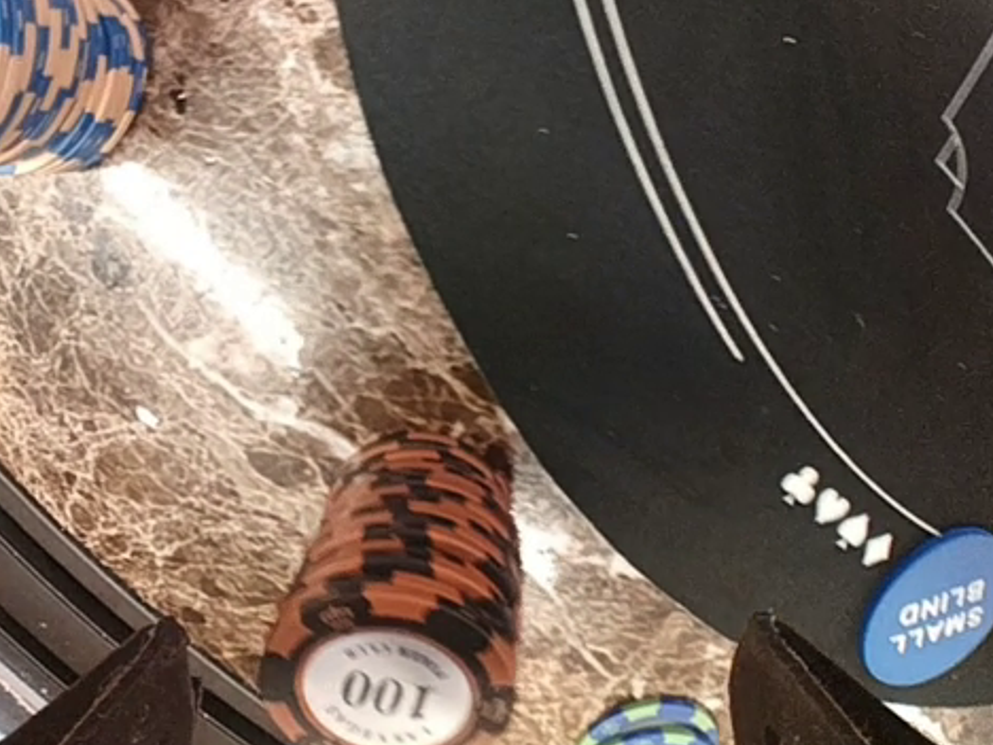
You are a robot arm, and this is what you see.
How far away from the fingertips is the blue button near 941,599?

13.8 cm

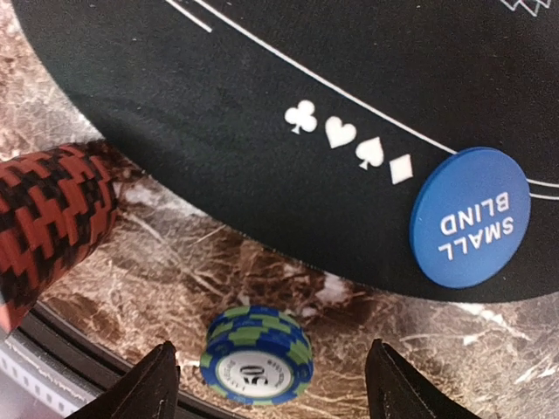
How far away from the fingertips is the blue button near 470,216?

8.1 cm

